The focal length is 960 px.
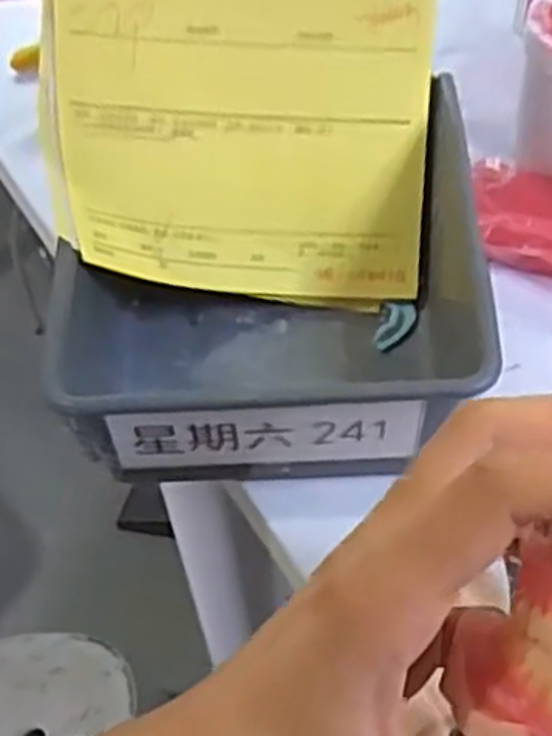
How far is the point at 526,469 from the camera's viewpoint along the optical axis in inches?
7.71

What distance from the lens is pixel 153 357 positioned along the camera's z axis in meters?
0.42

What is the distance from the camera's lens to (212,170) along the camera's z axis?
16.61 inches

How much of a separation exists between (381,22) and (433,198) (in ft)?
0.23

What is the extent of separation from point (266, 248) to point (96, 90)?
9.0 cm

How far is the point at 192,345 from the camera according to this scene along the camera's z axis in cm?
43.2

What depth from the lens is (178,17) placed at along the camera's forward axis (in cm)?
41.6

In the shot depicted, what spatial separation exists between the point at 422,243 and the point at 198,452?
142 millimetres

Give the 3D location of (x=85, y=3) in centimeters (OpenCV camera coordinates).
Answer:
(-7.3, -13.6, 40.8)

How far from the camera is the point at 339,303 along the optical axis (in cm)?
43.4

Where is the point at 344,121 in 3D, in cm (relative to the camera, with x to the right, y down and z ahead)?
(2.9, -9.8, 42.7)

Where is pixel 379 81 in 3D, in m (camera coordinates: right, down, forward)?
(0.043, -0.113, 0.424)

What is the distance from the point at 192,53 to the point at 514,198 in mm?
153

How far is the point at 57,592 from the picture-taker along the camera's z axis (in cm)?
133.5

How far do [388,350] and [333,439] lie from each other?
0.253 feet

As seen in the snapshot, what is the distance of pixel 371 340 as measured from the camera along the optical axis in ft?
1.38

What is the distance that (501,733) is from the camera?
20.8 cm

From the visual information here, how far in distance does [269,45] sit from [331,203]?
0.212 ft
